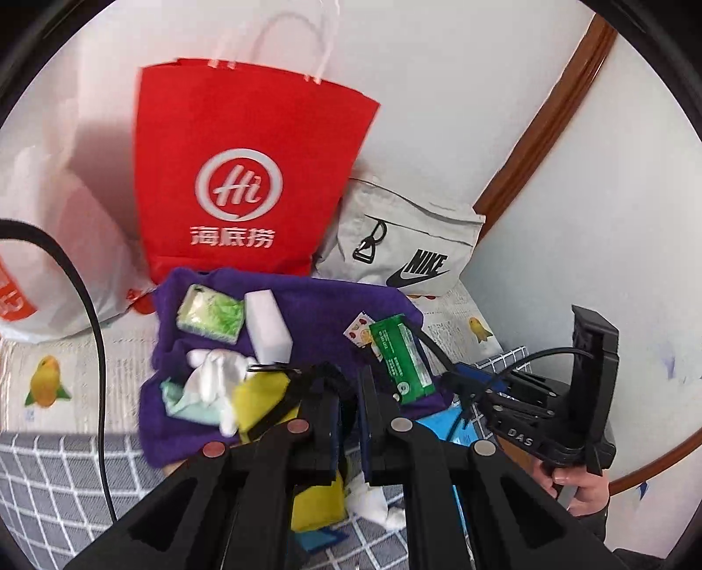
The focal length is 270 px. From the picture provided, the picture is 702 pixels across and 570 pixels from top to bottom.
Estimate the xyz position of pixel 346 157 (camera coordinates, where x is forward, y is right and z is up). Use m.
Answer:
(0.246, 0.000, 0.150)

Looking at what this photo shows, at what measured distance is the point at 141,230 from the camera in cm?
22.9

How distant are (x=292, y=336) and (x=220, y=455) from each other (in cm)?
27.7

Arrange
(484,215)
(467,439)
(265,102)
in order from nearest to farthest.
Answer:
(265,102) → (467,439) → (484,215)

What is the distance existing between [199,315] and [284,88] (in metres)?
0.246

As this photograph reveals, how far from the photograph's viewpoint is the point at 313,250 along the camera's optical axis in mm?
341

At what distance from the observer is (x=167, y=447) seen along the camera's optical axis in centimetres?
16.0

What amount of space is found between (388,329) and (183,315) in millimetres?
273

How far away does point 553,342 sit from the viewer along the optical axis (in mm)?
535

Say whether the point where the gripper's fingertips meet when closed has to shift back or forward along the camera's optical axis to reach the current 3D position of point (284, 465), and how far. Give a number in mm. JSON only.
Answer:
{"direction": "back", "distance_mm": 71}

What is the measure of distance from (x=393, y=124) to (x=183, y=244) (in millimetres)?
369

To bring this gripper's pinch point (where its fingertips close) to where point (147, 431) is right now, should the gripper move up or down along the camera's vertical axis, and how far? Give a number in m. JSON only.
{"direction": "down", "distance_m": 0.073}

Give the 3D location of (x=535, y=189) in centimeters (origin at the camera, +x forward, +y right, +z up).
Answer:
(51.2, 47.7, 29.1)

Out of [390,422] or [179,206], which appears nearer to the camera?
[390,422]

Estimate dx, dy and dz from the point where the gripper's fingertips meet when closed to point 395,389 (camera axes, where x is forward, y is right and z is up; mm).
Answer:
(212, 66, -78)

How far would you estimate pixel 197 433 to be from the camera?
0.191 metres

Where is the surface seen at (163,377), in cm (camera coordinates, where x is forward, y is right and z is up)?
(20.1, -16.8, -6.7)

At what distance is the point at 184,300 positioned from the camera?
273 millimetres

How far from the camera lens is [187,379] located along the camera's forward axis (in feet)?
0.727

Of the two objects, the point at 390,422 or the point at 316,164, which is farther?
the point at 316,164

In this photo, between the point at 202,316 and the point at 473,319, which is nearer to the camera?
the point at 202,316

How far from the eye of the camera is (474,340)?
0.492 meters

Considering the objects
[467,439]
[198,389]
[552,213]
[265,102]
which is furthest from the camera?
[552,213]

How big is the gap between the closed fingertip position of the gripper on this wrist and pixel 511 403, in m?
0.143

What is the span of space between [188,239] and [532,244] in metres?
0.719

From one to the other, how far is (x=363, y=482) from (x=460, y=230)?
1.447ft

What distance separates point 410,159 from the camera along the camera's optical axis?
1.471 ft
